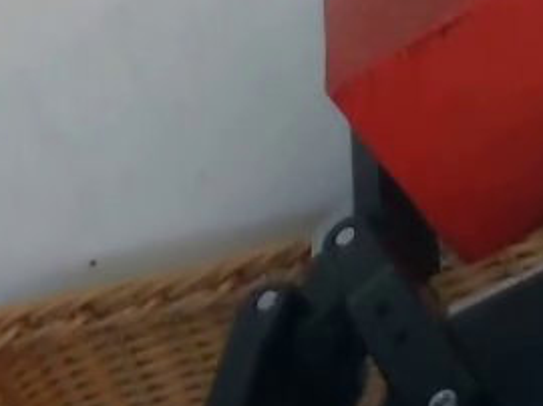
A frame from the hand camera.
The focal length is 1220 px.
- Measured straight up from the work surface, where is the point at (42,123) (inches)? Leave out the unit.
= 0.0
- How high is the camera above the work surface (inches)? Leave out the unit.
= 15.4
